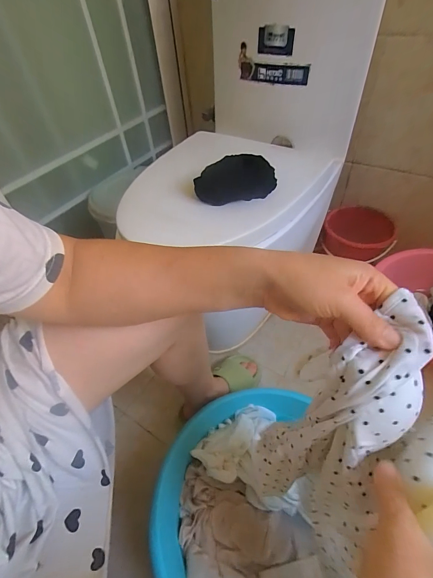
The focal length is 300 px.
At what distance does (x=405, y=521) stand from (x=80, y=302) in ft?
0.985

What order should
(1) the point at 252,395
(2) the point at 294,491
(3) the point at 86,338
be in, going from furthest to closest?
(1) the point at 252,395 > (2) the point at 294,491 > (3) the point at 86,338

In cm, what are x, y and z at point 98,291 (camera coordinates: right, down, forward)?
(-11.2, 0.2, 28.1)

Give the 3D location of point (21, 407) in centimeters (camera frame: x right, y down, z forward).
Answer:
(-22.8, 13.8, 34.1)

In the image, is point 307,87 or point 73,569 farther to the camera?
point 307,87

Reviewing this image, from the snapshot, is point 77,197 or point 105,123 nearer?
point 77,197

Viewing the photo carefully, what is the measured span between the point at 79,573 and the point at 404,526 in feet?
1.272

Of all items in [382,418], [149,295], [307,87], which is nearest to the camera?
[382,418]

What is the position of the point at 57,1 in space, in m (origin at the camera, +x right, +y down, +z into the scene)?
(-0.399, -0.720, 0.767)

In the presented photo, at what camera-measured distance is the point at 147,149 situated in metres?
1.089

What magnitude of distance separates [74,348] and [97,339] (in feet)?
0.091

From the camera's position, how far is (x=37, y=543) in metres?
0.349

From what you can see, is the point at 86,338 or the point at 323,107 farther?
the point at 323,107

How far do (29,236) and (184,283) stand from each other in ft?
0.436

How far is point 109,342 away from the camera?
1.093ft

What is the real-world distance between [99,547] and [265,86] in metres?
0.934

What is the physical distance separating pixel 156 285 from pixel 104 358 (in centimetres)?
13.2

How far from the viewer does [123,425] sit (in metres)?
0.746

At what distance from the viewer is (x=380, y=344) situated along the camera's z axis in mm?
221

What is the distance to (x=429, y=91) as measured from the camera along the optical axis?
73.6 centimetres

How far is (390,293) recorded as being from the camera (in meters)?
0.232

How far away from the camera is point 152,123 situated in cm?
106.4

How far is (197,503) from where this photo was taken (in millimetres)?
556
